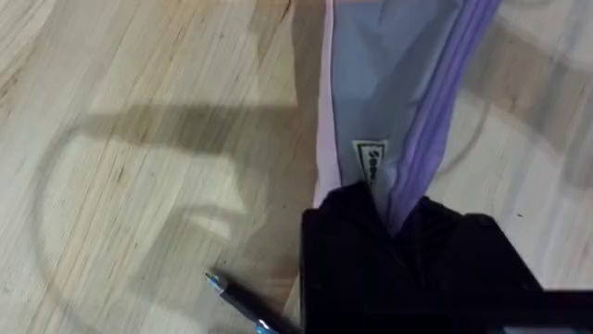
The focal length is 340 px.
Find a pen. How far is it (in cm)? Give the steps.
Pixel: (235, 301)
Edges: (243, 315), (259, 296)
Size in the image = √((259 − 243)² + (315 − 296)²) = 25 px
Real size ≈ 1.8 cm
Distance from the camera = focal length × real size ÷ size in the image = 340 × 1.8 ÷ 25 = 24.5 cm
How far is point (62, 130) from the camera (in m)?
0.23
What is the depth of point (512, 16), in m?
0.29
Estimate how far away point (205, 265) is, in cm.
24.6
